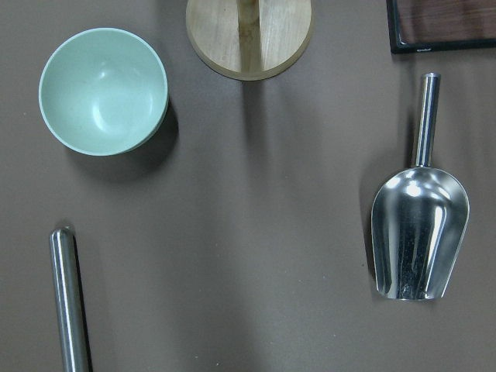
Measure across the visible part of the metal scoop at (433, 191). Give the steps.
Actual size ≈ 8.0 cm
Endpoints: (389, 179), (468, 202)
Size in the image = sqrt((468 - 389)^2 + (202 - 179)^2) = 82 px
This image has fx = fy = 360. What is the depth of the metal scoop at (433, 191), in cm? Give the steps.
Depth = focal length * actual size / size in the image = 360 * 8.0 / 82 = 35.1 cm
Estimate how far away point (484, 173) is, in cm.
39.8
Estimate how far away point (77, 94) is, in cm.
40.1
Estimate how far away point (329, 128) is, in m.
0.409
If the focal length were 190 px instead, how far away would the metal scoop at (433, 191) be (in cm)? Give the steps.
Depth = focal length * actual size / size in the image = 190 * 8.0 / 82 = 18.5 cm
